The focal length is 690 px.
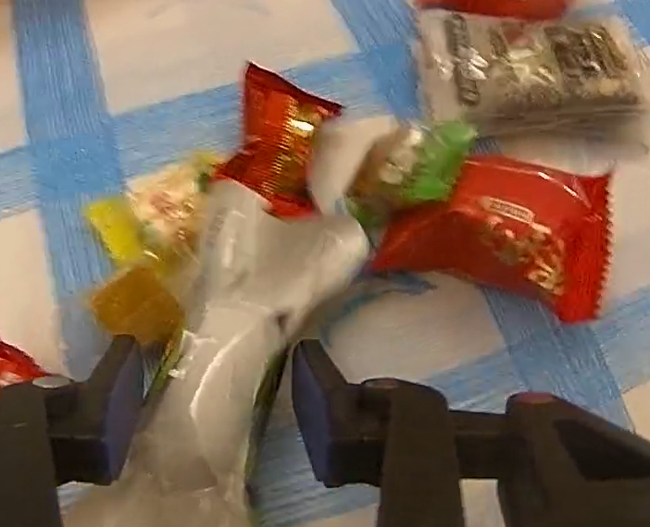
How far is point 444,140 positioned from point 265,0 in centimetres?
10.6

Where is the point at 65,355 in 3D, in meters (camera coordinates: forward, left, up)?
(0.184, 0.072, -0.027)

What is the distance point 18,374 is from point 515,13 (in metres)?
0.200

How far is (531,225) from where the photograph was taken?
0.574ft

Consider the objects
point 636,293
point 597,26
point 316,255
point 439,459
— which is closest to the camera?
point 439,459

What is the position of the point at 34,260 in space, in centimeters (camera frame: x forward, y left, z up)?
(19.6, 8.7, 0.0)

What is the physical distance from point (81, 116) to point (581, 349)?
177 mm

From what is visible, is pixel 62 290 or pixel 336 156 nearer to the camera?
pixel 62 290

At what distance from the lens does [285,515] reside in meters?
0.171

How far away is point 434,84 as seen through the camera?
0.702 ft

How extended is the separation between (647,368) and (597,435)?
122 mm

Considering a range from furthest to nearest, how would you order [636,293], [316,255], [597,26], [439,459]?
[597,26], [636,293], [316,255], [439,459]

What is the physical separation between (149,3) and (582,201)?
17.2 centimetres

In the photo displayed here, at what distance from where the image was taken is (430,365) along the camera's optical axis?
0.626 ft

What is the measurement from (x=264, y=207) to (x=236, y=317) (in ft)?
0.099

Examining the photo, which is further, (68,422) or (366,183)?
(366,183)

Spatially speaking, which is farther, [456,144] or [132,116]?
[132,116]

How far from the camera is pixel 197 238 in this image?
18.8 cm

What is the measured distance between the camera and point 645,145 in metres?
0.229

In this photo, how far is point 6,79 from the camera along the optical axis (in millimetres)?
224

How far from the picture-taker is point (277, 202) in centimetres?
19.5

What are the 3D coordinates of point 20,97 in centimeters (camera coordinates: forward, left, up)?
(22.2, 10.7, 5.8)

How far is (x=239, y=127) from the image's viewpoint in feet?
0.724
